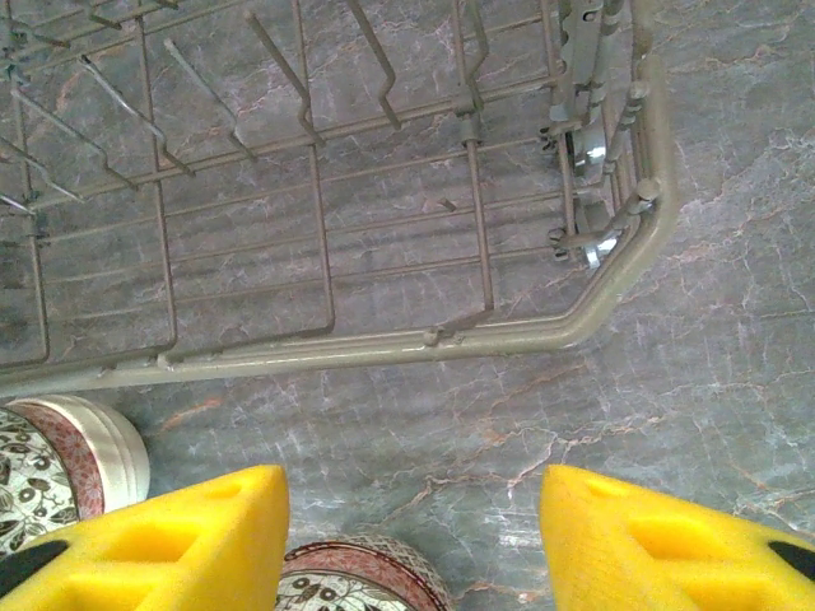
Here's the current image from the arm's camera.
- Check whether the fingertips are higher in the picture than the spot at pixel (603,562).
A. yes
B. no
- A
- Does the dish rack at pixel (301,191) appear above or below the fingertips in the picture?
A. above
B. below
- A
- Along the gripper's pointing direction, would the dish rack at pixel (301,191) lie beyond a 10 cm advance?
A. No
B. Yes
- B
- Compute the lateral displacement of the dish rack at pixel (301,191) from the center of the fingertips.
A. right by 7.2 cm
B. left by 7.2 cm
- B
